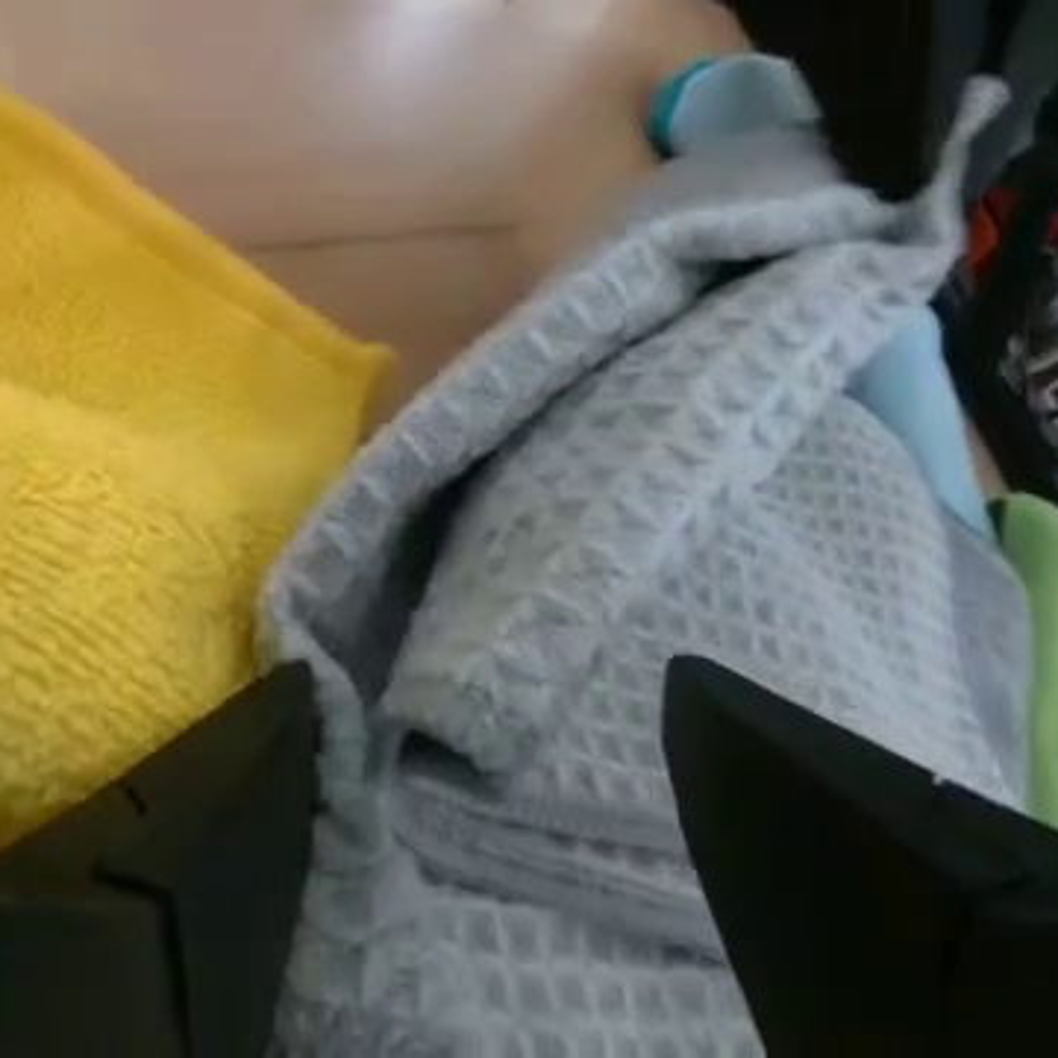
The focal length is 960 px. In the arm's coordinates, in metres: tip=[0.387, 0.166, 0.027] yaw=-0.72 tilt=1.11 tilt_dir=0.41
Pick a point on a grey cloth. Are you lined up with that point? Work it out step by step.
Grey cloth: at (477, 677)
Going straight down, the gripper lands at: (486, 697)
Gap right in the image ≈ -0.003 m
Gap up in the image ≈ 0.002 m
Image right, in the arm's axes = (cos(yaw), sin(yaw)) = (cos(-0.72), sin(-0.72)) = (0.752, -0.659)
Image up, in the arm's axes = (-sin(yaw), cos(yaw)) = (0.659, 0.752)
Move = gap right × image right + gap up × image up = -0.003 × (0.752, -0.659) + 0.002 × (0.659, 0.752) = (-0.001, 0.003) m
New position = tip + move = (0.387, 0.166) + (-0.001, 0.003) = (0.386, 0.169) m
Length of the move = √((-0.001)² + 0.003²) = 0.003 m
Lined up (within 0.02 m)? 0.003 < 0.02, so yes
